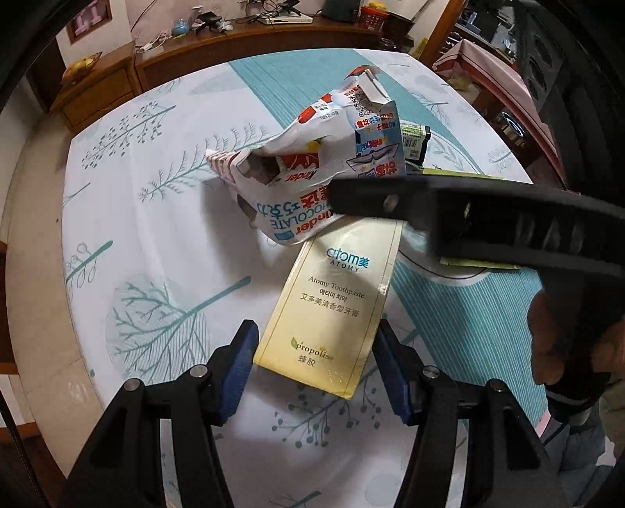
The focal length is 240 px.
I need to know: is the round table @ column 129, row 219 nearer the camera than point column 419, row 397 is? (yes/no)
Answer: No.
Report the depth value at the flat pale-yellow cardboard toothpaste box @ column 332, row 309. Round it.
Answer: About 10 cm.
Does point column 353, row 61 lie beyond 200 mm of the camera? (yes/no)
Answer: Yes.
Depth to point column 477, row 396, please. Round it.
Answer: About 6 cm.
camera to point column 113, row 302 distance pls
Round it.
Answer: About 13 cm.
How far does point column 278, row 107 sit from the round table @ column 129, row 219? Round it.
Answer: About 18 cm.
